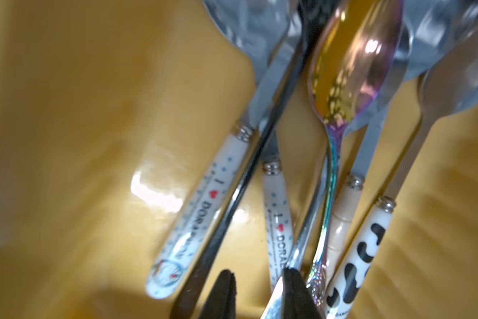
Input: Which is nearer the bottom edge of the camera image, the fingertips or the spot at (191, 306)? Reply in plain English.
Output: The spot at (191, 306) is nearer the bottom of the camera image than the fingertips.
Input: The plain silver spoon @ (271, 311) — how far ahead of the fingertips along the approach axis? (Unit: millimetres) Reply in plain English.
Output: The remaining forward travel before the fingers are even with the plain silver spoon @ (271, 311) is 12 mm.
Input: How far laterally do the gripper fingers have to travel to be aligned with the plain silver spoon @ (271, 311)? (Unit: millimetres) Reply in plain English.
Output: The lateral move that lines the hand up with the plain silver spoon @ (271, 311) is 7 mm to the right.
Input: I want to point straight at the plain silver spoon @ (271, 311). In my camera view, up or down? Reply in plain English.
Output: In the wrist camera image, pointing straight at the plain silver spoon @ (271, 311) requires the gripper to move down.
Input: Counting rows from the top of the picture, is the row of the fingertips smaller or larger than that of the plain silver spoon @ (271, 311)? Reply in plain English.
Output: The row number is smaller for the fingertips.
